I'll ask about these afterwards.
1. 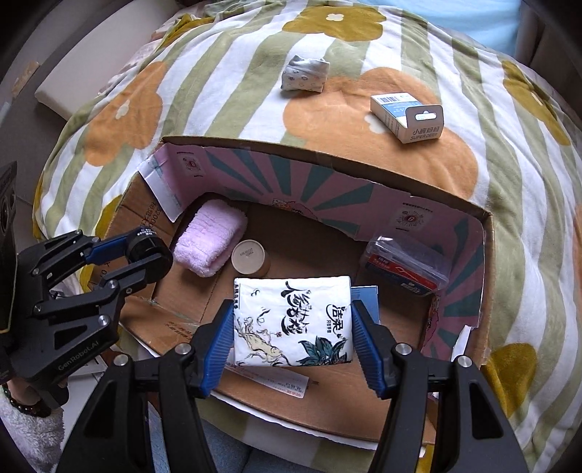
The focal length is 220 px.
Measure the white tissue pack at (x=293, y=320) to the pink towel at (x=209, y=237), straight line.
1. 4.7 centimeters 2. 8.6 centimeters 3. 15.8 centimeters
3.
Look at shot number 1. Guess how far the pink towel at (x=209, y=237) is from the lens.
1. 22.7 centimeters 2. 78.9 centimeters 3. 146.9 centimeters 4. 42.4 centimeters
1.
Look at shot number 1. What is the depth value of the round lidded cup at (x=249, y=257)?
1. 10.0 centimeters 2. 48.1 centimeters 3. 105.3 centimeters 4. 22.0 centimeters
4.
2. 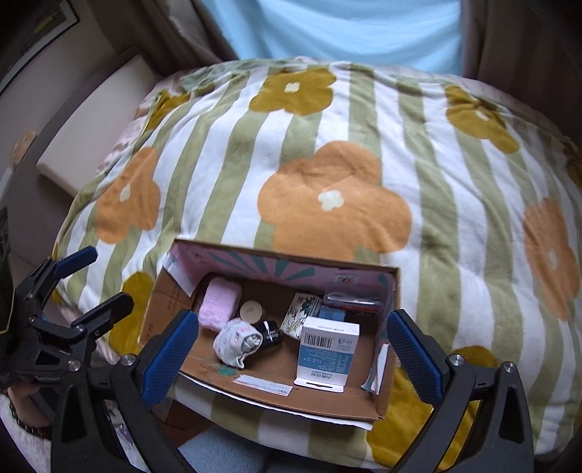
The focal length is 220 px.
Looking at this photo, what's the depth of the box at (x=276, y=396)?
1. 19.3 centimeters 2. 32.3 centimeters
1.
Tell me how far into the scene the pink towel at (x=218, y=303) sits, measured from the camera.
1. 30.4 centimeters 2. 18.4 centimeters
1.
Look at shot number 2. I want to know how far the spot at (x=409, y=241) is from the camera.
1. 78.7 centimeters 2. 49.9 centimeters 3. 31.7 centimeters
3.
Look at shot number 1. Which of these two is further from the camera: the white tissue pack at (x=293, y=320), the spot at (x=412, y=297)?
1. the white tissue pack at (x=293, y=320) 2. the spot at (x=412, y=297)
2.
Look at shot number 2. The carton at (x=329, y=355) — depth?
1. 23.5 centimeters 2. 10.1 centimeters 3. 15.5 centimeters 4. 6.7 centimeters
1.
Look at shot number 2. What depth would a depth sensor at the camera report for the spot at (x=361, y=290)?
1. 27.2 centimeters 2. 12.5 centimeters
1.
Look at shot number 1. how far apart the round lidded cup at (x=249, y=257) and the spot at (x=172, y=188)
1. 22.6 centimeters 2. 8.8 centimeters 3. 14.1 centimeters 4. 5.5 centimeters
3.
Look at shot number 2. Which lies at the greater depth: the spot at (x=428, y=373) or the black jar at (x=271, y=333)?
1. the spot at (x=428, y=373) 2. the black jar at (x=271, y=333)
2.
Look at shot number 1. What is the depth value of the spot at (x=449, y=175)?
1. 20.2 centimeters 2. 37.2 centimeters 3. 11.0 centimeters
1.
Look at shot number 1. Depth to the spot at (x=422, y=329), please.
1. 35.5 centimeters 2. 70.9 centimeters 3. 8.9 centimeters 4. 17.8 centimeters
4.
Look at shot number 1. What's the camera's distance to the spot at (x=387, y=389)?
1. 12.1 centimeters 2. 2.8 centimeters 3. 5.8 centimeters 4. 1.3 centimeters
3.
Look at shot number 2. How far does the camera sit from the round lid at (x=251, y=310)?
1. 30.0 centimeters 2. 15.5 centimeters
1.
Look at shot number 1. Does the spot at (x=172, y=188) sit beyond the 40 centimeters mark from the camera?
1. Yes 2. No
2.
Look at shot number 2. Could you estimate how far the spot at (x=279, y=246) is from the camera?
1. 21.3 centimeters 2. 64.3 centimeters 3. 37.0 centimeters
3.
